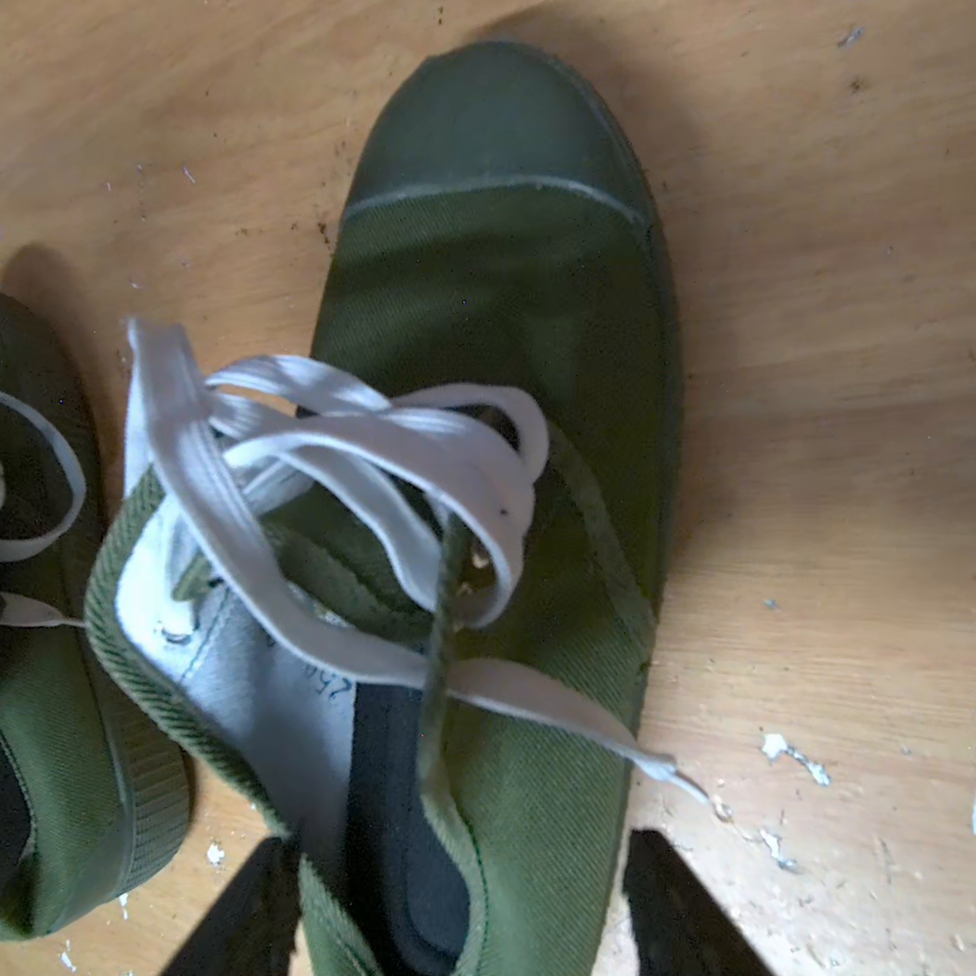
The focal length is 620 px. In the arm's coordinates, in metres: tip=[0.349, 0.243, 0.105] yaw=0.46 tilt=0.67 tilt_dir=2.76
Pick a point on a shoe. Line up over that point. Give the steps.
Shoe: at (59, 775)
Spot straight below the gripper: (599, 710)
Offset right in the image ≈ -0.177 m
Offset up in the image ≈ -0.034 m
Image right, in the arm's axes = (cos(yaw), sin(yaw)) = (cos(0.46), sin(0.46)) = (0.896, 0.444)
Image up, in the arm's axes = (-sin(yaw), cos(yaw)) = (-0.444, 0.896)
Move = offset right * image right + offset up * image up = -0.177 * (0.896, 0.444) + (-0.034) * (-0.444, 0.896) = (-0.143, -0.109) m
New position = tip + move = (0.349, 0.243) + (-0.143, -0.109) = (0.206, 0.134) m
Length of the move = sqrt((-0.143)^2 + (-0.109)^2) = 0.180 m
Lined up before the move (within 0.02 m)? 0.180 >= 0.02, so no
